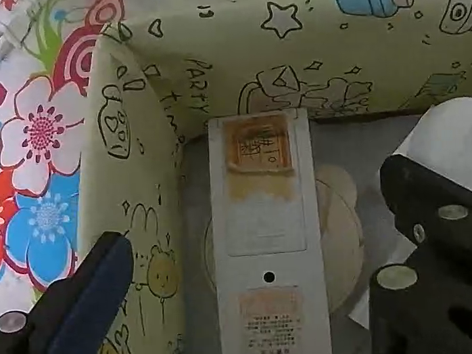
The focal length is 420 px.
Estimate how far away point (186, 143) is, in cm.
19.9
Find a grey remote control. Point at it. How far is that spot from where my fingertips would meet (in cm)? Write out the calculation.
Where the fingertips would meet: at (271, 234), depth ≈ 13.1 cm
Grey remote control: at (268, 255), depth ≈ 15.9 cm
Ahead = object depth - fingertip depth = 15.9 - 13.1 = 2.8 cm
Right of the fingertips ≈ -0.1 cm
Down from the fingertips ≈ 1.6 cm
Total distance = √(ahead² + right² + down²) = √(2.8² + (-0.1)² + 1.6²) = 3.2 cm
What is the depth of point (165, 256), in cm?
14.9
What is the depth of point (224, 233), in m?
0.163
